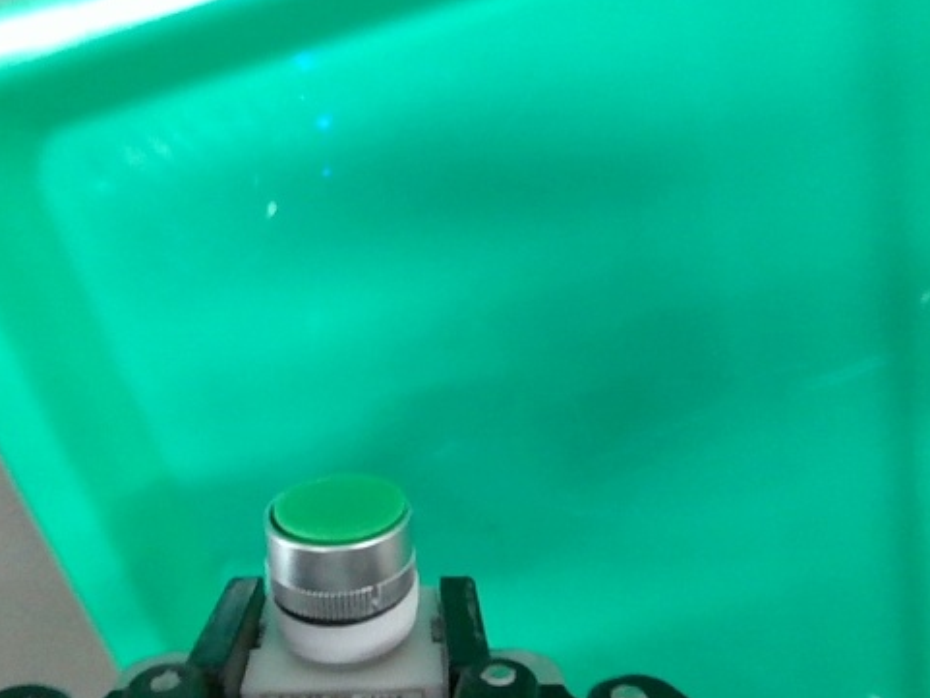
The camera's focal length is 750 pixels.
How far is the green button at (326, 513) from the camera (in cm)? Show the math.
Actual size ~ 2.4 cm
Endpoints: (280, 525), (402, 495)
Size in pixels = sqrt((402 - 280)**2 + (525 - 495)**2) = 126 px
Distance from the camera = focal length * actual size / size in pixels = 750 * 2.4 / 126 = 14.3 cm
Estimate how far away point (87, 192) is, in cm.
18.0
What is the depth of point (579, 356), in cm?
20.4
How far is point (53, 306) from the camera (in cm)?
18.1
